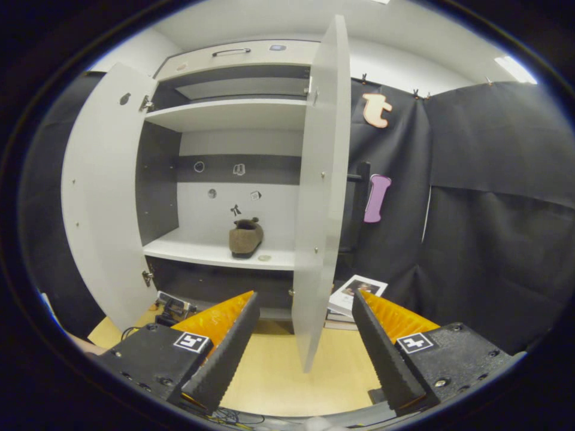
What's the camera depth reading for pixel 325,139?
8.0 inches.
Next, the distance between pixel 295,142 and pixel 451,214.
36.6 inches.
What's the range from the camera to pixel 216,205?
28.2 inches.
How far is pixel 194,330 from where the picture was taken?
3.2 inches.
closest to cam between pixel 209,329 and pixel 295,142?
Pixel 209,329.
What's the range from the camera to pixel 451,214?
30.1 inches.
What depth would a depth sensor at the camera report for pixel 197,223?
28.7 inches.
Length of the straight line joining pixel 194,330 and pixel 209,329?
0.4 inches.
